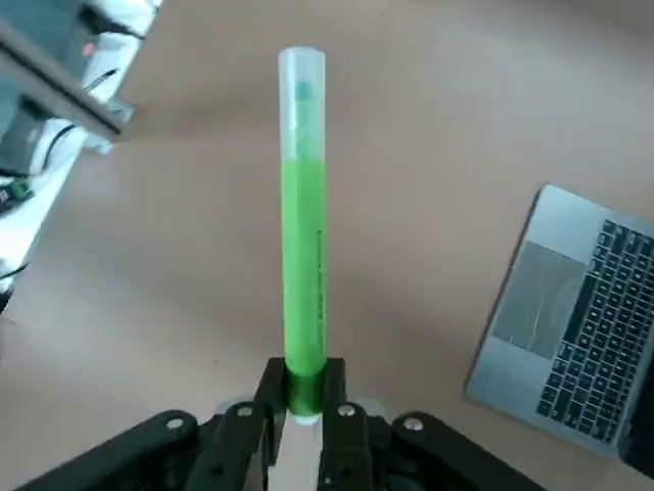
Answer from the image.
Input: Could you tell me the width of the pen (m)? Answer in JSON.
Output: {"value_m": 0.015}
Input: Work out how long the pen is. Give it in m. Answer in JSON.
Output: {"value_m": 0.128}
